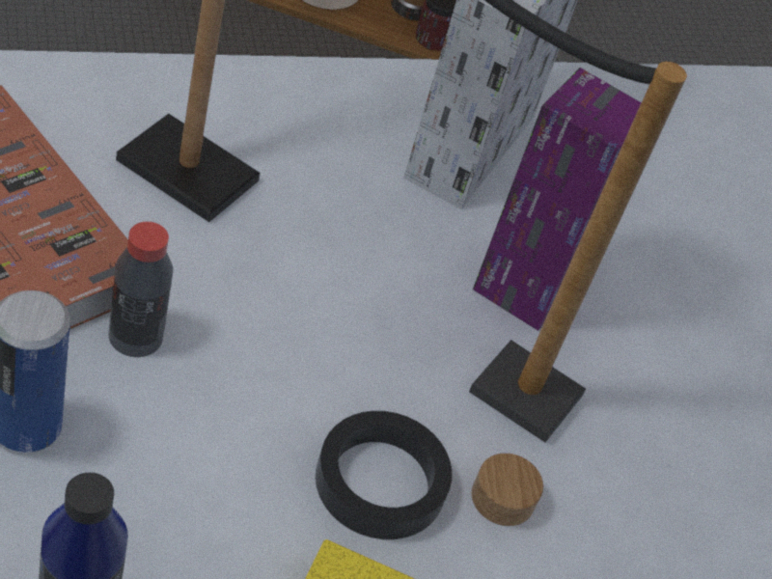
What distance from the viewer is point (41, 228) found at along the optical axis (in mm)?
1247

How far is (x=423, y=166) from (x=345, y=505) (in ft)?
1.25

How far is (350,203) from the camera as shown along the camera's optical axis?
1.39 m

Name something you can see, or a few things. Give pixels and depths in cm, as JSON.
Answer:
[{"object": "bottle", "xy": [84, 533], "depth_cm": 94.7}, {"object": "cylinder", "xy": [507, 489], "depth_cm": 118.0}]

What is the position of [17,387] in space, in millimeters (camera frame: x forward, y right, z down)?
(1079, -261, 69)

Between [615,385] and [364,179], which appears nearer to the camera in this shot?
[615,385]

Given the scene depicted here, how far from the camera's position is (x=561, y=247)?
125.7cm

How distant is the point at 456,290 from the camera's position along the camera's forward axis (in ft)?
4.40

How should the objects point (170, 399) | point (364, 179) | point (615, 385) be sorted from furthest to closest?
point (364, 179) → point (615, 385) → point (170, 399)

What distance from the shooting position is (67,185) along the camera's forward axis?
128.4 cm

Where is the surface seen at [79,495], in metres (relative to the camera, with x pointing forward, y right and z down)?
(0.938, -0.189, 0.127)

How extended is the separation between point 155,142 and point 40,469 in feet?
1.16

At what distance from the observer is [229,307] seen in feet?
4.19

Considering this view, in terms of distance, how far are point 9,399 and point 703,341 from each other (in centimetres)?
61.9

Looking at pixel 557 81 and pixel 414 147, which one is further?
pixel 557 81

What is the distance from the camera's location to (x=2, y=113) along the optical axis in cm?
132.3

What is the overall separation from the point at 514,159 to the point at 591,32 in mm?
1574

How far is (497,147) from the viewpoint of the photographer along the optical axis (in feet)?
4.64
